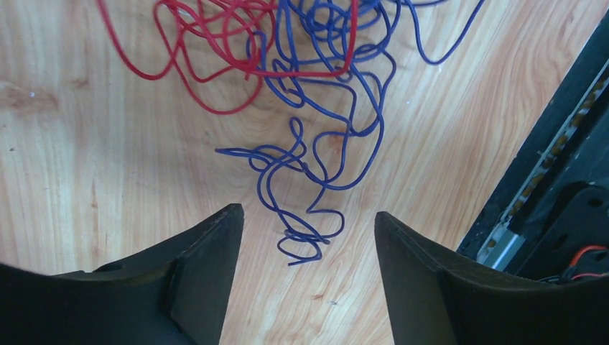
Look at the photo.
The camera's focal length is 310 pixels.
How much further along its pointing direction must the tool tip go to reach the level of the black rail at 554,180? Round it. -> approx. 5 centimetres
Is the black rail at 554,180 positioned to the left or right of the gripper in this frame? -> right
